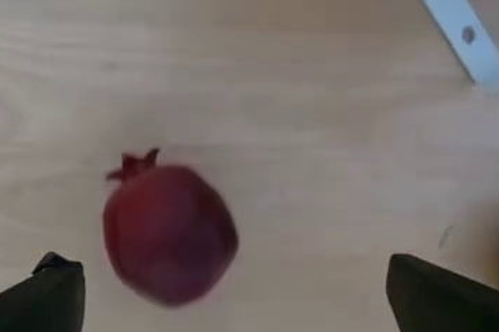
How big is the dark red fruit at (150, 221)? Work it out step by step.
Physical span ≈ 4.6 cm
Opposite edges: (111, 193), (223, 272)
Span in the image = √((223 − 111)² + (272 − 193)²) = 137 px
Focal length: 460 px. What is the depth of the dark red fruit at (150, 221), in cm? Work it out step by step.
Distance from the camera = focal length × physical span ÷ span in the image = 460 × 4.6 ÷ 137 = 15.4 cm
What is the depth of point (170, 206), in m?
0.147
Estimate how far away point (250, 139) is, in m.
0.185
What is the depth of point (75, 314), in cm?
9.8
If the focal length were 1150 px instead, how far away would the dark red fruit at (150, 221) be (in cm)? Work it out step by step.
Distance from the camera = focal length × physical span ÷ span in the image = 1150 × 4.6 ÷ 137 = 38.6 cm
